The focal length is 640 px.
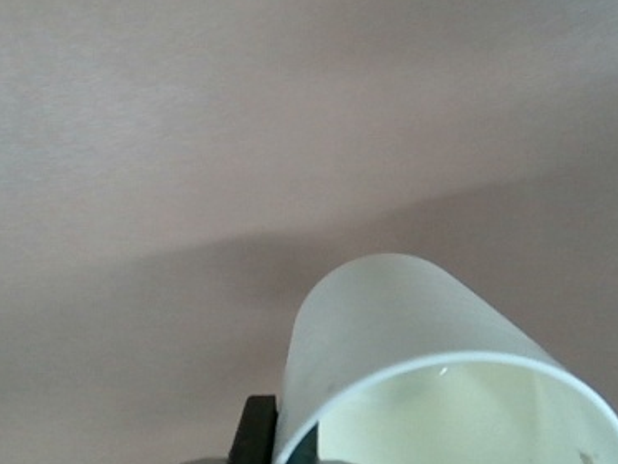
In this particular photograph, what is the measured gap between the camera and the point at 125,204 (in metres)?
0.257

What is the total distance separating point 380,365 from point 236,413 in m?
0.175

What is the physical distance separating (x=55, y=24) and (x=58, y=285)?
0.339 ft

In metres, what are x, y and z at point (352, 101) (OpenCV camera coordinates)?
(0.017, -0.051, 0.248)

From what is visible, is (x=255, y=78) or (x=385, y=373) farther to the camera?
(x=255, y=78)

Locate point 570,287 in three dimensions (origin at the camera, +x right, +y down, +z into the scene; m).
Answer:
(0.110, 0.023, 0.267)

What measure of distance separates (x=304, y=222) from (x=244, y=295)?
0.039m

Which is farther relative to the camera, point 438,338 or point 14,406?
point 14,406

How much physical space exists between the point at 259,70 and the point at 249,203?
0.170ft

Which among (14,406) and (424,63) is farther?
(14,406)

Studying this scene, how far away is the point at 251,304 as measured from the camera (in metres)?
0.267

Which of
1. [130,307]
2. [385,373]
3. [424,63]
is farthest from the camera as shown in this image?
[130,307]

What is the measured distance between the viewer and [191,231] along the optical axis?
0.259m

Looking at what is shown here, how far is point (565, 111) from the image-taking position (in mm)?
250

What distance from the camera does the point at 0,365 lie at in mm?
272

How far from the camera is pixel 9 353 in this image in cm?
27.1

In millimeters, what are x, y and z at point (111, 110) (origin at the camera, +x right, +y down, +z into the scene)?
(-76, -47, 248)

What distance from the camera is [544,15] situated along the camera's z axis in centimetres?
24.1

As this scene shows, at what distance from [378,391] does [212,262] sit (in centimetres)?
8.8

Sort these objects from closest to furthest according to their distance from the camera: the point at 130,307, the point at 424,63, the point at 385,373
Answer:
1. the point at 385,373
2. the point at 424,63
3. the point at 130,307

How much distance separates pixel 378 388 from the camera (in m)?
0.218

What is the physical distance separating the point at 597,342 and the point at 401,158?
0.117m

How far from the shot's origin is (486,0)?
9.44 inches
